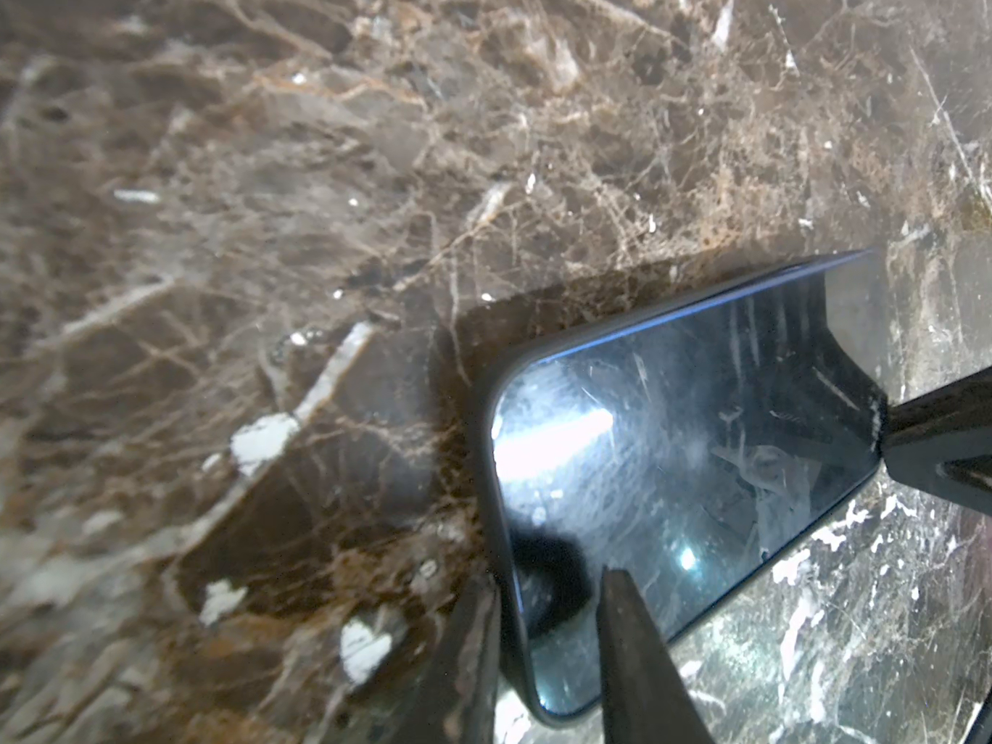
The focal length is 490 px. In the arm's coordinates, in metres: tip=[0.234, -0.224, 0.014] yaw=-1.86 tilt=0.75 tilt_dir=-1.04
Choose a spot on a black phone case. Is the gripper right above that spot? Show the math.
Black phone case: pixel (523, 675)
Spot straight below the gripper: (544, 606)
Error right in the image ≈ -0.003 m
Error up in the image ≈ -0.012 m
Image right, in the arm's axes = (cos(yaw), sin(yaw)) = (cos(-1.86), sin(-1.86)) = (-0.285, -0.958)
Image up, in the arm's axes = (-sin(yaw), cos(yaw)) = (0.958, -0.285)
Move = error right · image right + error up · image up = -0.003 · (-0.285, -0.958) + (-0.012) · (0.958, -0.285) = (-0.011, 0.006) m
Goal = tip + move = (0.234, -0.224) + (-0.011, 0.006) = (0.223, -0.218) m
Distance to move = √((-0.011)² + 0.006²) = 0.013 m
Lined up (within 0.02 m)? 0.013 < 0.02, so yes
